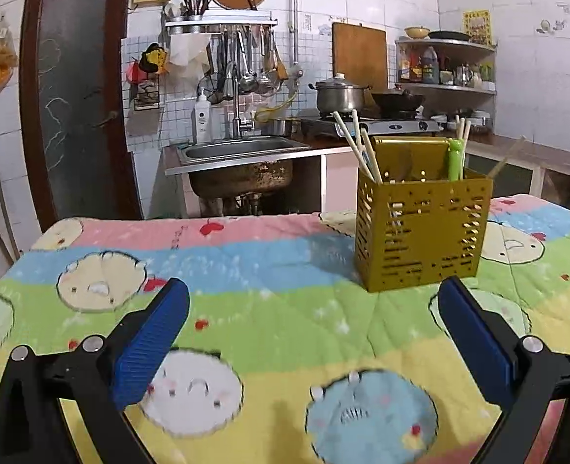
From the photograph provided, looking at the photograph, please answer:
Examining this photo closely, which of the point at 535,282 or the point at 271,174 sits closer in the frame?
the point at 535,282

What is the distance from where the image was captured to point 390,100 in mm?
1453

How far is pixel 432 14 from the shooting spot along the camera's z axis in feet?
5.664

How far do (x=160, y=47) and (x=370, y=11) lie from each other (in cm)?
137.0

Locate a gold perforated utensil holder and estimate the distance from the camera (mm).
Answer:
[422, 227], 300 mm

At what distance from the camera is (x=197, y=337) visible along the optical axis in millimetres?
273

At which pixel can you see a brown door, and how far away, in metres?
(76, 89), 1.149 metres

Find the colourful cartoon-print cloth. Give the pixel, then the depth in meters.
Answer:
[262, 275], 0.366 meters

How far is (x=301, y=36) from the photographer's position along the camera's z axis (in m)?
1.466

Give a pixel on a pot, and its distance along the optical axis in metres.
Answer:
(341, 96), 1.304 metres

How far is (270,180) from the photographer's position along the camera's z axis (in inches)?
47.47

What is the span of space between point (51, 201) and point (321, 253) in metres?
1.607

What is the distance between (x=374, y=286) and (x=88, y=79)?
1592 millimetres

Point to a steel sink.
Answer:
(238, 150)

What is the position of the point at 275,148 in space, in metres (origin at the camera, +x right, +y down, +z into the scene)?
(-0.041, -0.354, 1.262)

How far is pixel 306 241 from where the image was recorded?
1.417 ft

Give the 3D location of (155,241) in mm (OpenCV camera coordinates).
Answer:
(-205, 19, 449)

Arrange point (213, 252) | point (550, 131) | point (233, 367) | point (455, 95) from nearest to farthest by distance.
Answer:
point (233, 367), point (213, 252), point (550, 131), point (455, 95)

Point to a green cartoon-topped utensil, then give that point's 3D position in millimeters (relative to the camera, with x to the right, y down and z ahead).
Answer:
[456,161], at (217, -86, 334)

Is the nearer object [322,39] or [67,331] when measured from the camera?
[67,331]

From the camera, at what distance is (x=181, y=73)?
1.213 m

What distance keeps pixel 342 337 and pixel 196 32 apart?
4.707 feet

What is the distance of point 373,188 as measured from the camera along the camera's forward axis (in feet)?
0.962
